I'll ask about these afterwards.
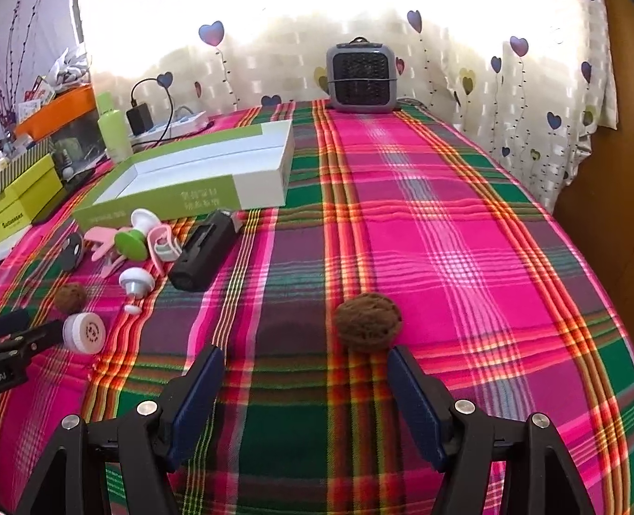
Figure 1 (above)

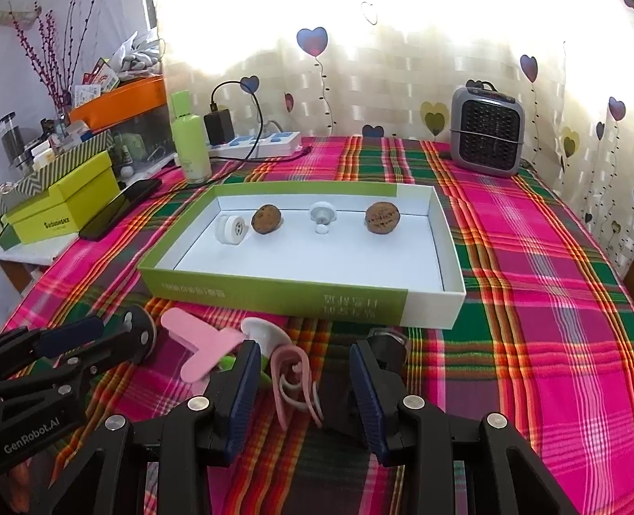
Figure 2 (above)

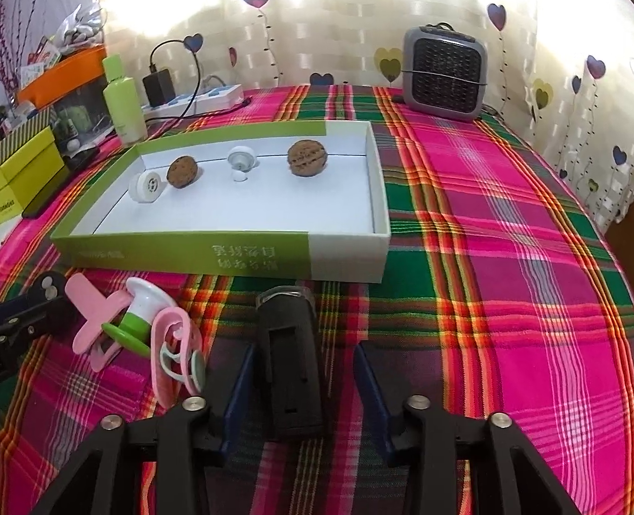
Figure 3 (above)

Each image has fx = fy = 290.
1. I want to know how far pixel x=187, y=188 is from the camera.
About 22.9 cm
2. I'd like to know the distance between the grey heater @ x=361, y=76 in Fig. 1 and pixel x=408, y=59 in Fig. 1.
About 27.4 cm
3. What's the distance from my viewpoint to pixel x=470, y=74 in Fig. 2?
About 42.2 cm
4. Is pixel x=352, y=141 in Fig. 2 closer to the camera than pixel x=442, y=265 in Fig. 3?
No
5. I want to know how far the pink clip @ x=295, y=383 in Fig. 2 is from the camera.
About 14.5 cm
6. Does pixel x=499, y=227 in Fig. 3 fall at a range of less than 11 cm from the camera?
No
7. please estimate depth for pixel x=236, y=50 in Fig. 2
About 49.2 cm
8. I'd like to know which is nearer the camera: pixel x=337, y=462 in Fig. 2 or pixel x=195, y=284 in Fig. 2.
Pixel x=337, y=462 in Fig. 2
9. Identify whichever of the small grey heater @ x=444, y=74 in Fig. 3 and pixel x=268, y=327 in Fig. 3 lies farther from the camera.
The small grey heater @ x=444, y=74 in Fig. 3
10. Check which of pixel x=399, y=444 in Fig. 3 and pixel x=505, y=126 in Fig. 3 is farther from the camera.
Pixel x=505, y=126 in Fig. 3
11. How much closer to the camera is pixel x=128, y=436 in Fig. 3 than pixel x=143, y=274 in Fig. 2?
14.6 cm
